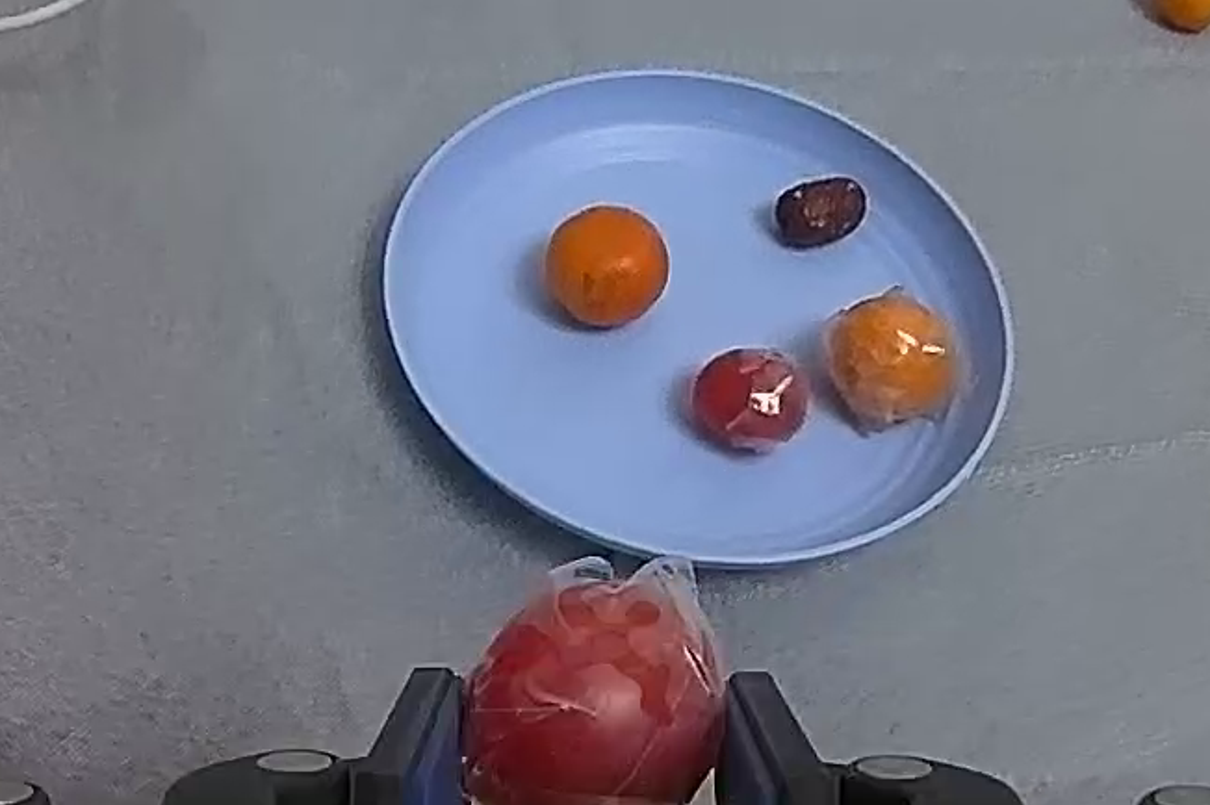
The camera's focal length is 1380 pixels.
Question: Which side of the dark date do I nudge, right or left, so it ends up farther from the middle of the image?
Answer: left

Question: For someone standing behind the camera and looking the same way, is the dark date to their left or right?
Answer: right

